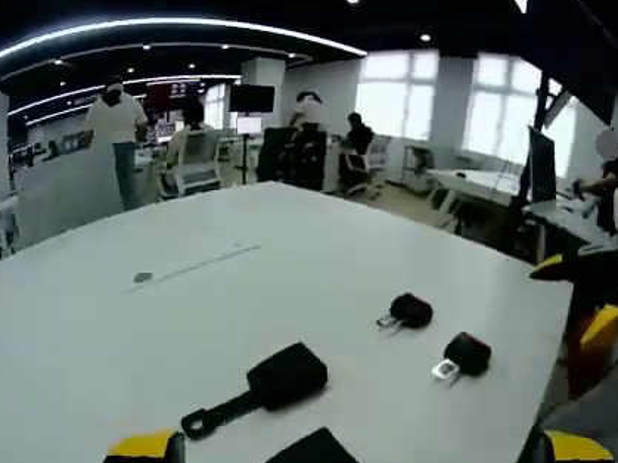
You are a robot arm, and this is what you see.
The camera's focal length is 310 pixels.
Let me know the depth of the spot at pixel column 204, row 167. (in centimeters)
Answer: 264.1 cm, roughly.
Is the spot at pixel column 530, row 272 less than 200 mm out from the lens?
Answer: no
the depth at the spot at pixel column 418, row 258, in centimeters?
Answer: Estimated at 59.0 cm.
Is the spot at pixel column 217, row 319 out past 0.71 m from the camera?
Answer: no
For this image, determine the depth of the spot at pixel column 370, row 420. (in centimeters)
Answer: Roughly 25.7 cm from the viewpoint.
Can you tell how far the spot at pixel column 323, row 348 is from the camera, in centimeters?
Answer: 36.5 cm.
